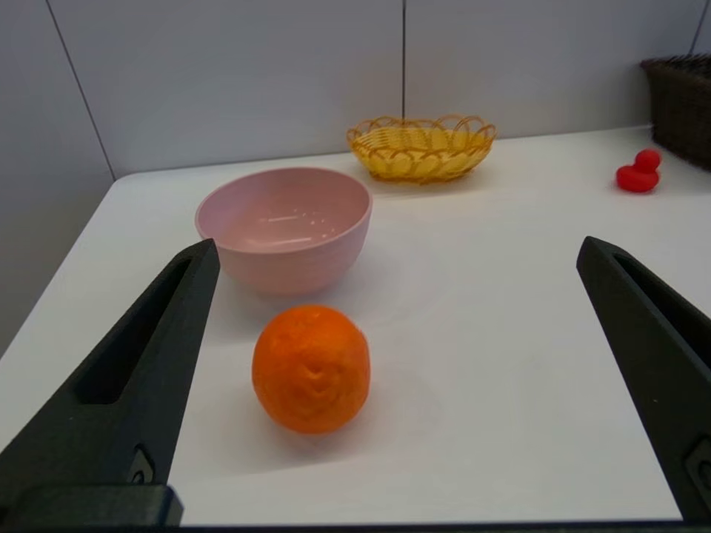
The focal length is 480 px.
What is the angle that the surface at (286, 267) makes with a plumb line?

15°

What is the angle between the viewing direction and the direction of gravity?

54°

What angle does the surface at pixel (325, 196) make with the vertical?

24°

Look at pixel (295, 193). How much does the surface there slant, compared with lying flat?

67°

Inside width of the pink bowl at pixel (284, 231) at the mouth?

14.6cm

